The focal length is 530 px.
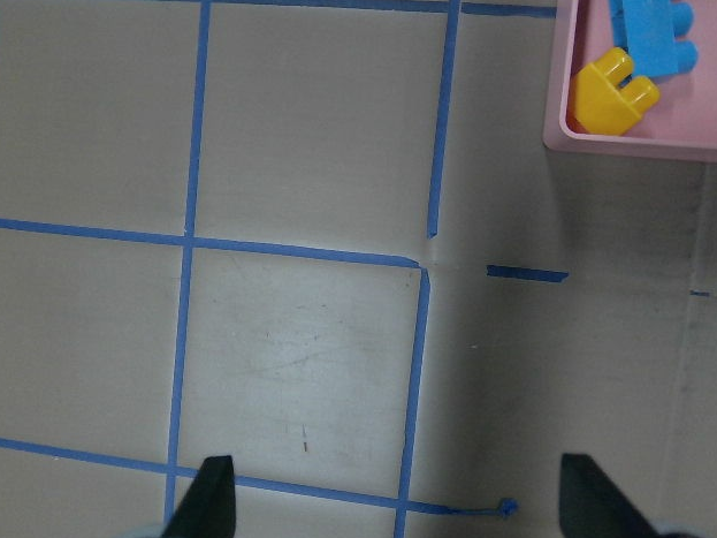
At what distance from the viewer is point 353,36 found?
19.92 inches

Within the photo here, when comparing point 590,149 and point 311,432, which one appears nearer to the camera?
point 590,149

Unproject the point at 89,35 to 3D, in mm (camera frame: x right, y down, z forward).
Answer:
(-272, -236, 538)

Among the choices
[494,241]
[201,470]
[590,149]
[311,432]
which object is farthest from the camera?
[311,432]

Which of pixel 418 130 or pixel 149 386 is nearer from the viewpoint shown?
pixel 418 130

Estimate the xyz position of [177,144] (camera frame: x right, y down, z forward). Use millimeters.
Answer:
(-181, -124, 534)

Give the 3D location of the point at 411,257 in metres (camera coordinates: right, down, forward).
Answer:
(0.051, -0.011, 0.512)

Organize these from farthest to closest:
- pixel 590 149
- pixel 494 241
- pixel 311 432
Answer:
1. pixel 311 432
2. pixel 494 241
3. pixel 590 149

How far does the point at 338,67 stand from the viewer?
20.06 inches

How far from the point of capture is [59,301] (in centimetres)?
56.0

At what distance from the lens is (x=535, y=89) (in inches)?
19.23

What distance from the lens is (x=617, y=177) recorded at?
48.4cm

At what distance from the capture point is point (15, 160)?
0.556m

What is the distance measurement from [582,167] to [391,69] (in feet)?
0.651

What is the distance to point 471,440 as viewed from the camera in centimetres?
51.5

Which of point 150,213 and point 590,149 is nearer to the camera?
point 590,149

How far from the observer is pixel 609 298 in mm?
491

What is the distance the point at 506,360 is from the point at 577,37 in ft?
0.988

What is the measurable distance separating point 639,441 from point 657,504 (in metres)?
0.062

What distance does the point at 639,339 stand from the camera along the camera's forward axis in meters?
0.490

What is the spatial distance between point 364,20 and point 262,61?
0.343 ft

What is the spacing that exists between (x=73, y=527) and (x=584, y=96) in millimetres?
667

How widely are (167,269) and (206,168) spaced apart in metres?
0.109
